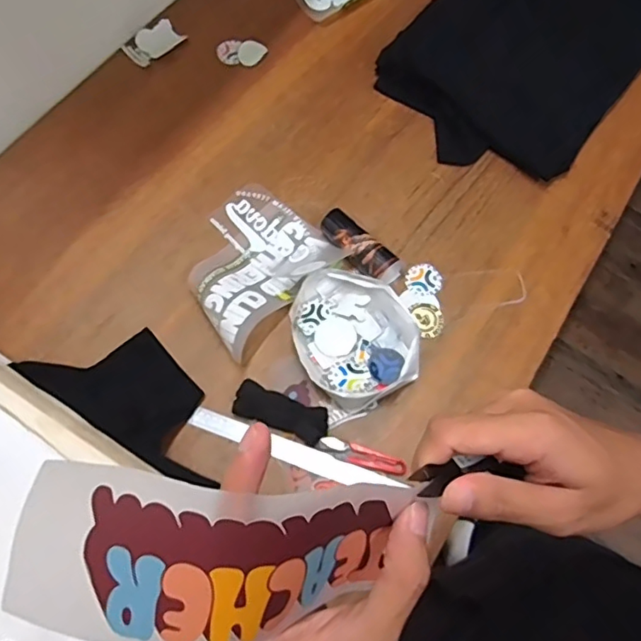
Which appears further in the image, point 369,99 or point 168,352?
point 369,99

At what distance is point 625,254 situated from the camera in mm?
1729

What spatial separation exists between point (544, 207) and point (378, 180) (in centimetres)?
28.0

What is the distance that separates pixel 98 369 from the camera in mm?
703

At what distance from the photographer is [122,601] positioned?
19.8 centimetres

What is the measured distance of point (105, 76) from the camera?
3.277ft

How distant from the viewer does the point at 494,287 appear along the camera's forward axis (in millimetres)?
822

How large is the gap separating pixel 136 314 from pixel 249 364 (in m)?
0.19

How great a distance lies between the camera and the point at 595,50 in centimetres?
98.3

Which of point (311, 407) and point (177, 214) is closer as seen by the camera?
point (311, 407)

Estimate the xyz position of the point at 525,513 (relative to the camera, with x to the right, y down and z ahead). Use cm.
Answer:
(9.2, 8.6, 23.9)

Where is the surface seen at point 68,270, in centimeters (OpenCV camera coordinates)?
(-37.8, -7.6, 86.1)

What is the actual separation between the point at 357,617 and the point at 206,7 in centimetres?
112.0

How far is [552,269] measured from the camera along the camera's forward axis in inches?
33.06

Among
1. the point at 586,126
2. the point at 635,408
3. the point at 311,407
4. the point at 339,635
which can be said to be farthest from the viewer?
the point at 635,408

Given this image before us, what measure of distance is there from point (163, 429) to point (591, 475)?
22.90 inches

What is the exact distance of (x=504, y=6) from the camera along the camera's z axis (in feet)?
3.25

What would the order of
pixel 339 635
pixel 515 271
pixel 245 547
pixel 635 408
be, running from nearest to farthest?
1. pixel 245 547
2. pixel 339 635
3. pixel 515 271
4. pixel 635 408

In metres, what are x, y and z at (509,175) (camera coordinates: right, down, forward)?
(0.320, -0.246, 0.904)

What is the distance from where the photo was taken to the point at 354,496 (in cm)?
22.3

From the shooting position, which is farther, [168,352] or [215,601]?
[168,352]

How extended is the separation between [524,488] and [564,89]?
2.944ft

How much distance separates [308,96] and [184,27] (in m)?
0.28
